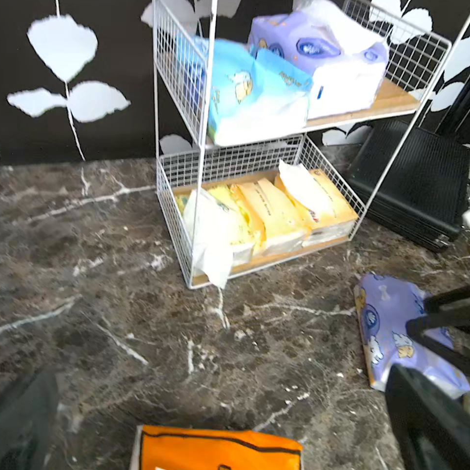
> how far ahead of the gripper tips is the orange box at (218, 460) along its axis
9.2 centimeters
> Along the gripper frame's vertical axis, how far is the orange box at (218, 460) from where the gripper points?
22.5 centimeters down
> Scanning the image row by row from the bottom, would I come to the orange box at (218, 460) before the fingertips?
yes
